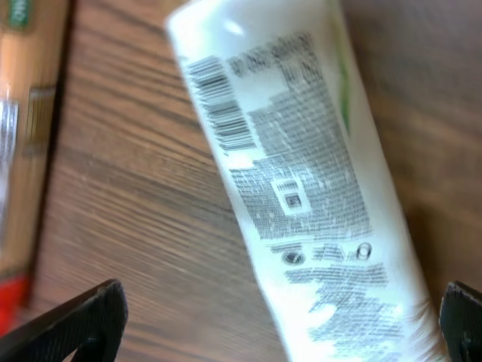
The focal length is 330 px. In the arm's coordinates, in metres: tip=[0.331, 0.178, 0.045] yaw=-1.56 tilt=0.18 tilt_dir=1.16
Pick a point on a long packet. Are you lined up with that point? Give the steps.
Long packet: pixel (14, 28)
Spot straight below the gripper: (303, 215)
Error right in the image ≈ -0.103 m
Error up in the image ≈ 0.076 m
Image right, in the arm's axes = (cos(yaw), sin(yaw)) = (cos(-1.56), sin(-1.56)) = (0.011, -1.000)
Image up, in the arm's axes = (-sin(yaw), cos(yaw)) = (1.000, 0.011)
Move = error right * image right + error up * image up = -0.103 * (0.011, -1.000) + 0.076 * (1.000, 0.011) = (0.075, 0.104) m
New position = tip + move = (0.331, 0.178) + (0.075, 0.104) = (0.406, 0.282) m
Length of the move = sqrt(0.075^2 + 0.104^2) = 0.128 m
Lined up (within 0.02 m)? 0.128 >= 0.02, so no
